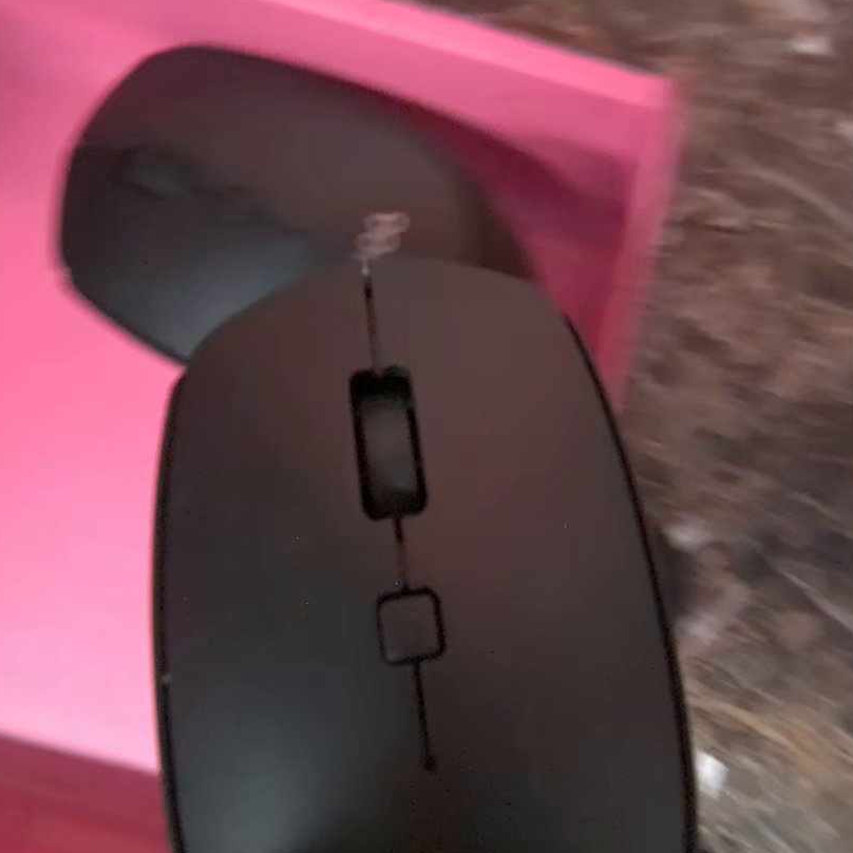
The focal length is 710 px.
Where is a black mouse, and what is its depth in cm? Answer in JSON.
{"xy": [235, 163], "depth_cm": 13.4}
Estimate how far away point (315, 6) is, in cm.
13.1
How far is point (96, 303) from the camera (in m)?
0.138
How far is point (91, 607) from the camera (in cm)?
15.6
